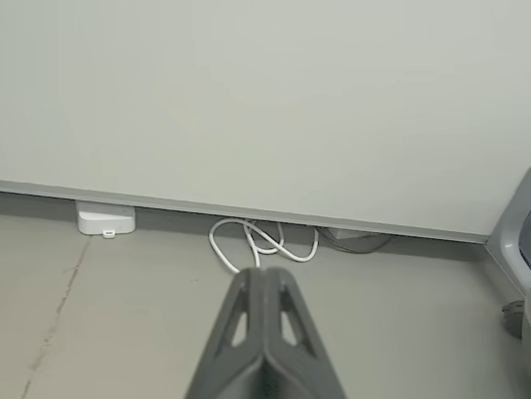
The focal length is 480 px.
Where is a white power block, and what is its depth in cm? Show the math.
Location: (107, 219)
Edges: (78, 217), (135, 223)
Span in the image = sqrt((135 - 78)^2 + (223 - 217)^2) = 57 px
Actual span: about 9.1 cm
Depth = focal length * actual span / span in the image = 480 * 9.1 / 57 = 76.6 cm
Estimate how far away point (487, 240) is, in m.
0.908
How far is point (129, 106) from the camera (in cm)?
68.2
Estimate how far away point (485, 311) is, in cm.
84.5
